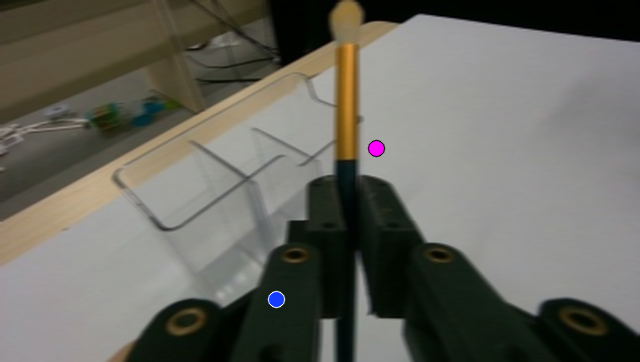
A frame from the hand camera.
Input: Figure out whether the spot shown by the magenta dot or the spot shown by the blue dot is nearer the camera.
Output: The spot shown by the blue dot
